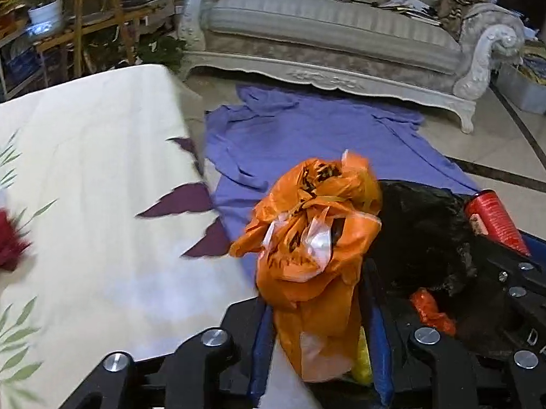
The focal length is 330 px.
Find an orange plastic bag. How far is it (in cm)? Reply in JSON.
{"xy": [309, 274], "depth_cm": 9.2}
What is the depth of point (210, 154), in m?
1.20
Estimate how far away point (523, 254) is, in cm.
13.8
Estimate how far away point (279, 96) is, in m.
1.58
